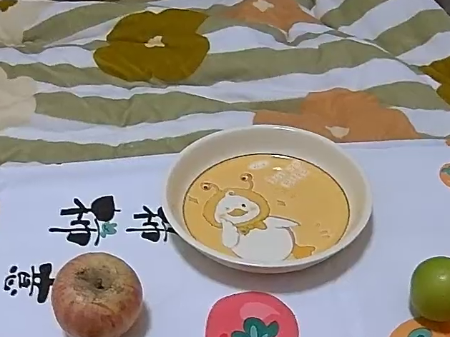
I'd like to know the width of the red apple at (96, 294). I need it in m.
0.071 m
